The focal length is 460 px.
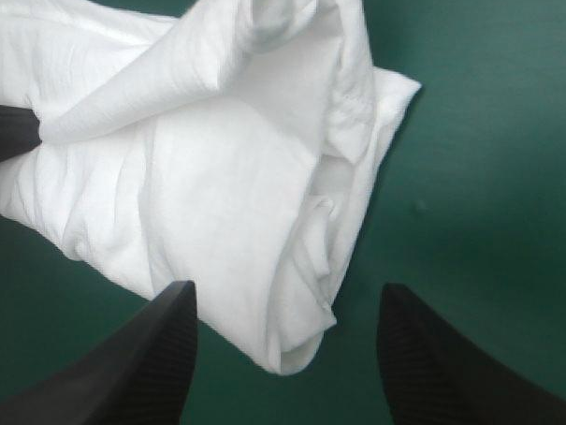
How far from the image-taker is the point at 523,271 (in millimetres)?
166

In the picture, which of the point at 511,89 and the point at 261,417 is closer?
the point at 511,89

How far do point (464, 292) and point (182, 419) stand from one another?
0.537 feet

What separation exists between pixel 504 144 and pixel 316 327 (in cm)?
10.0

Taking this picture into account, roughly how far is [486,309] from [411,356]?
3.52 inches

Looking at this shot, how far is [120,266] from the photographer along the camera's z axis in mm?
224

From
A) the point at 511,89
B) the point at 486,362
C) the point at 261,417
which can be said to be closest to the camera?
the point at 486,362

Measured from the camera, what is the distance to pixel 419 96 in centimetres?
18.0

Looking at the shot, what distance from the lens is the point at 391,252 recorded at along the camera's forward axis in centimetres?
18.9

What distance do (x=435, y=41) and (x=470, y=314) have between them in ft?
0.341

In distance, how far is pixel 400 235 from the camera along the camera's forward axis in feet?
0.612

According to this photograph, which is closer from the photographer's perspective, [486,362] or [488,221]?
[486,362]

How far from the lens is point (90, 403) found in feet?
0.224

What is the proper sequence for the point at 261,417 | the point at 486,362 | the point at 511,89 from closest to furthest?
1. the point at 486,362
2. the point at 511,89
3. the point at 261,417

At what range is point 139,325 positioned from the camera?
3.72 inches

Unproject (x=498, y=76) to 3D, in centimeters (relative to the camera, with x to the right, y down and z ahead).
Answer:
(7.8, -4.9, 16.7)

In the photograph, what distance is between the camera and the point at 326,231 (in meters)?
0.190

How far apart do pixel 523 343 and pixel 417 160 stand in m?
0.075

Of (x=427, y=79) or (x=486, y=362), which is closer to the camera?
(x=486, y=362)

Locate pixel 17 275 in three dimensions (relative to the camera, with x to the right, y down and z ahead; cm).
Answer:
(-18.2, 4.3, 32.2)

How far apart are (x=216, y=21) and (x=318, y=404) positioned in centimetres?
16.4

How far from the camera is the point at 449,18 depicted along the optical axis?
0.174 m

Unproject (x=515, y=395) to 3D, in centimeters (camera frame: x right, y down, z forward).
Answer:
(3.6, 2.8, 7.3)
